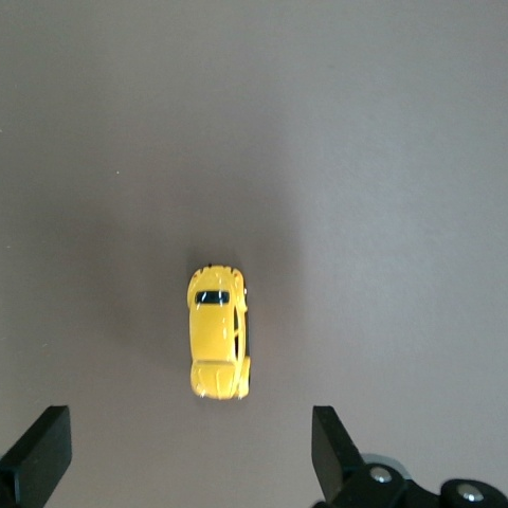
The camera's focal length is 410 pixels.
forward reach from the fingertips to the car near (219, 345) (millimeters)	137
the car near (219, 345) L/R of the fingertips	right
